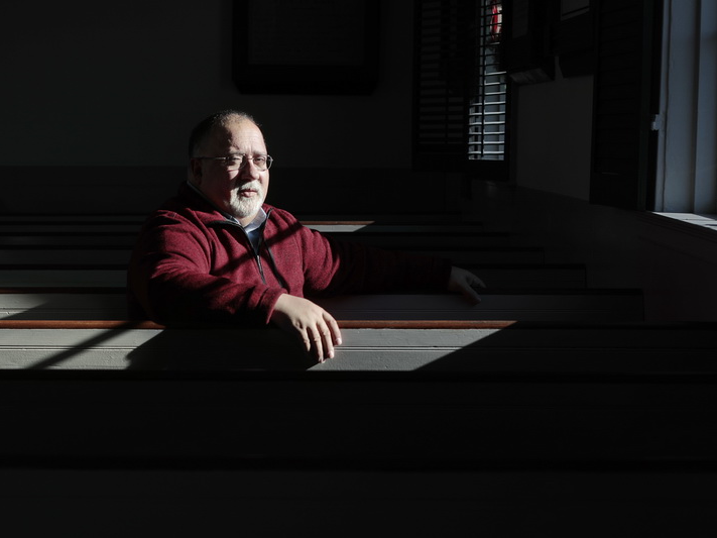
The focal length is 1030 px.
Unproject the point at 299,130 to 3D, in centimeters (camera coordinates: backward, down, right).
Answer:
(-723, -97, -42)

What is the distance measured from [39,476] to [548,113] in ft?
10.4

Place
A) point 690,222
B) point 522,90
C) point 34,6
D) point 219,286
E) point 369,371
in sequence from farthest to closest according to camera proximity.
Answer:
1. point 34,6
2. point 522,90
3. point 690,222
4. point 219,286
5. point 369,371

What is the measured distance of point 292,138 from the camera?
7.25 m

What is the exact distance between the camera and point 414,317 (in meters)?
2.66

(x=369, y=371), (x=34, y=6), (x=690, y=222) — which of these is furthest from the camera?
(x=34, y=6)

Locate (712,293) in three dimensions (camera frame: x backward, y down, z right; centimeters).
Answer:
(-245, 6, 84)

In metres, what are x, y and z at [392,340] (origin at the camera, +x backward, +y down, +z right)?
(-2.10, 0.15, 0.07)

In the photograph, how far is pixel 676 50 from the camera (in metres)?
2.86

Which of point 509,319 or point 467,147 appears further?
point 467,147

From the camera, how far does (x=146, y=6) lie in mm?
7084

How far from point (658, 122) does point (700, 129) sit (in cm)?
12

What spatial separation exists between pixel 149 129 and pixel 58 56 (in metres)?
0.80

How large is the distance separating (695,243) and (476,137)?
2923 millimetres

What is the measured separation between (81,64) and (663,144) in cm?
519

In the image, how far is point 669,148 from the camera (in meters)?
2.89

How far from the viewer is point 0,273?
9.94ft

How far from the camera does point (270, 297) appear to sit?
2.03 metres

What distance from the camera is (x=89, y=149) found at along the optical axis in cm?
724

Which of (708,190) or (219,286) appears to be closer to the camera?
(219,286)

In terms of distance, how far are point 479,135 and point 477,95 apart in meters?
0.20

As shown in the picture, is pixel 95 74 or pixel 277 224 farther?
pixel 95 74

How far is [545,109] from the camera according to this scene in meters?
4.22
